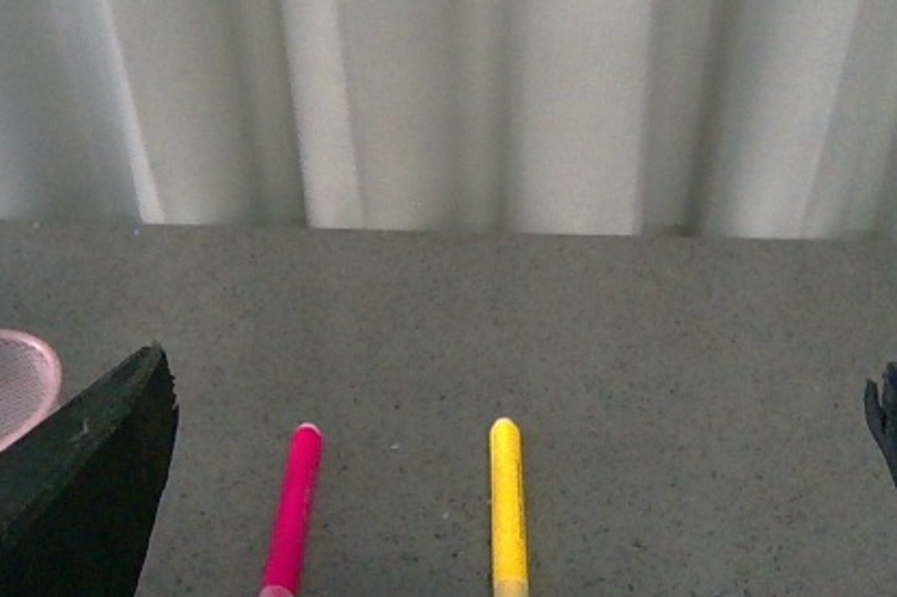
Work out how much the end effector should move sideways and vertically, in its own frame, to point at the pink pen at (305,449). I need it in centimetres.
left: 8.0 centimetres; down: 27.1 centimetres

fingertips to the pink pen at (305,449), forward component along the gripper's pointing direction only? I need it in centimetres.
24.0 centimetres

